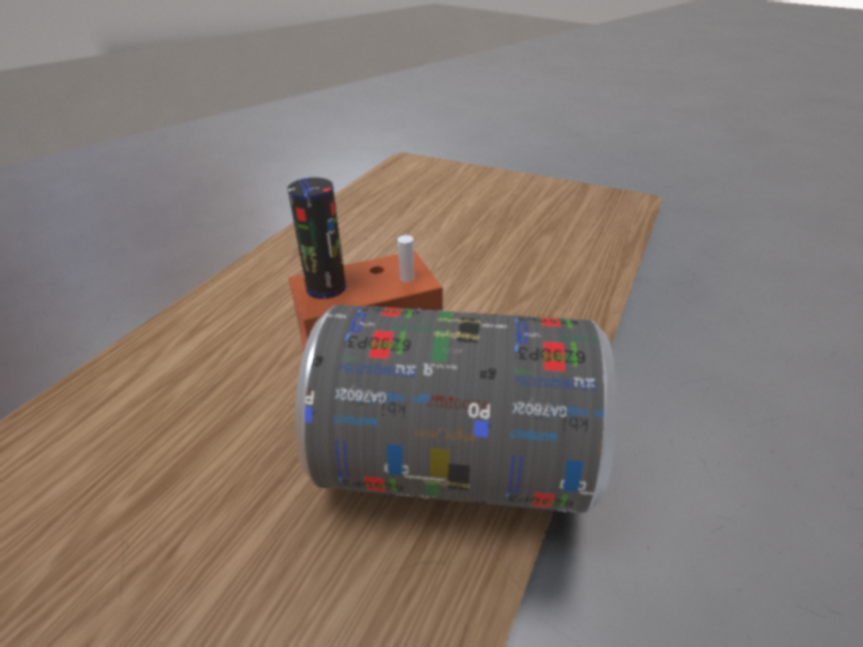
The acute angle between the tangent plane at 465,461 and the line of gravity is 15°.
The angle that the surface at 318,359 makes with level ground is 25°.
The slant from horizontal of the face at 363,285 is 0°.
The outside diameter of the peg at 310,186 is 0.020 m.
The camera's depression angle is 38°.
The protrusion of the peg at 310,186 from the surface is 0.053 m.
